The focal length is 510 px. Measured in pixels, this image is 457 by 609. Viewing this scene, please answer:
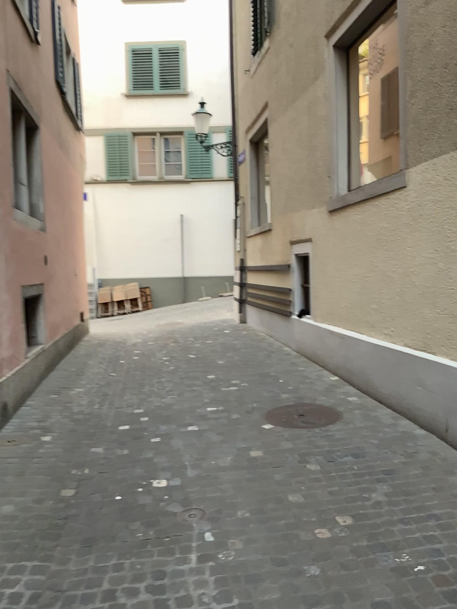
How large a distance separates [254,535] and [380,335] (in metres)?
2.69

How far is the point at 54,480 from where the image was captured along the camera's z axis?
11.3 feet

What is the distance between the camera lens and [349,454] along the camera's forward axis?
12.1ft

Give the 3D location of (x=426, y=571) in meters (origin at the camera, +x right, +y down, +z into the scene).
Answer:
(0.91, 1.24, 2.36)

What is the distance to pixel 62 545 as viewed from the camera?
8.88 ft

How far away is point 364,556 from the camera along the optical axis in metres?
2.49

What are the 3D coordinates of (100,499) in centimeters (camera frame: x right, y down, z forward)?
(-81, 123, 319)

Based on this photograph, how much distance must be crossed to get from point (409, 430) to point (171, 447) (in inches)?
75.1

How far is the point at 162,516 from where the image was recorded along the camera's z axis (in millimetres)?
2961

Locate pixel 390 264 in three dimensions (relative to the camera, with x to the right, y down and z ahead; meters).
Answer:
(1.45, -0.35, 4.61)

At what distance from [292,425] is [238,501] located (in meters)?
1.37

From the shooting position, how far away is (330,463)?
11.6 ft

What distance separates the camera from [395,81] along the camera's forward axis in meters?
4.69

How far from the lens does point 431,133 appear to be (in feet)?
12.9

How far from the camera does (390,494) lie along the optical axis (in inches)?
121

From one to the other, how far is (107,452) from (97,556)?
139 centimetres
